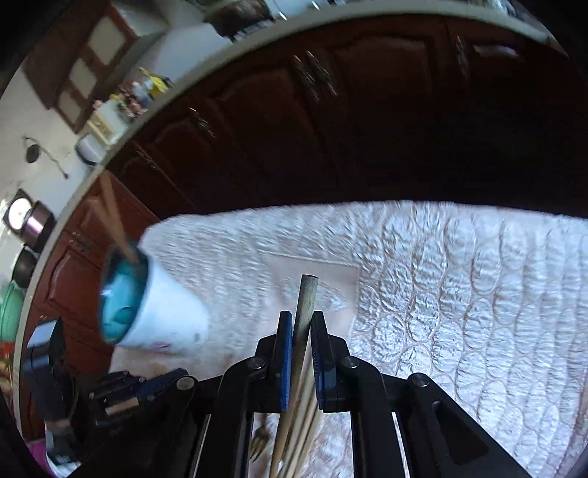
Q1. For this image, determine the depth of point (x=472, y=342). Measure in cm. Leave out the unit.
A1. 14.2

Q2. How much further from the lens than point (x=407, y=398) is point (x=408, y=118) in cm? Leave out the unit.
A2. 44.4

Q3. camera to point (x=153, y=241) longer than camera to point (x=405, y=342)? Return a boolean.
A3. True

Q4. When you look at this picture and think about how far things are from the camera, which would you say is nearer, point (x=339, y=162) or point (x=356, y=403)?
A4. point (x=356, y=403)

